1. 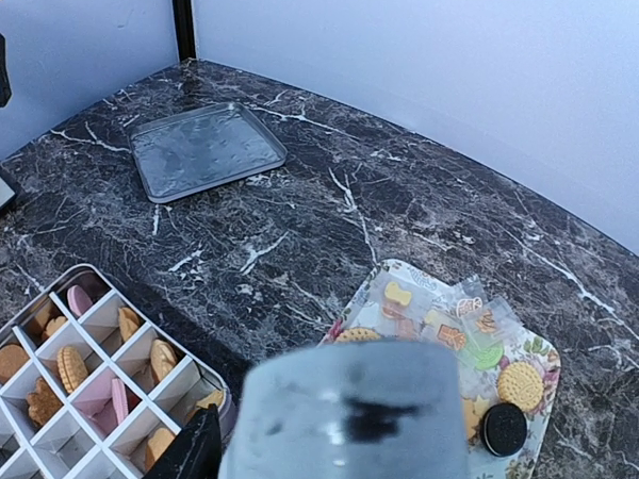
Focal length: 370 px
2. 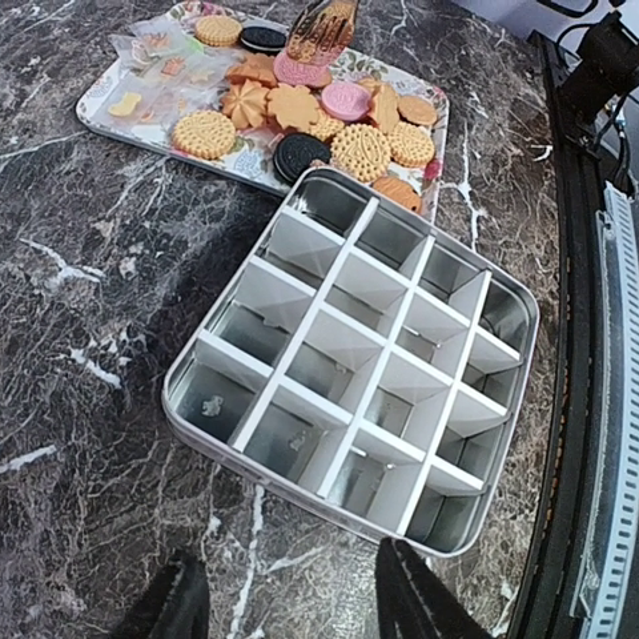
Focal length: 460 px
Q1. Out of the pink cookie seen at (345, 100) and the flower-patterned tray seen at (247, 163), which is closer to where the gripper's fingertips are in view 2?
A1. the flower-patterned tray

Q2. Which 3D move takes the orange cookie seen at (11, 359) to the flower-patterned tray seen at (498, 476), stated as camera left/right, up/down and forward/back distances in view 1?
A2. 40cm right, 9cm down, 2cm back

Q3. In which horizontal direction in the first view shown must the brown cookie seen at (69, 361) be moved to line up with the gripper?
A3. right

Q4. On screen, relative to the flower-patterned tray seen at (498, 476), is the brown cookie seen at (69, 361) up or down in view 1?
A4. up

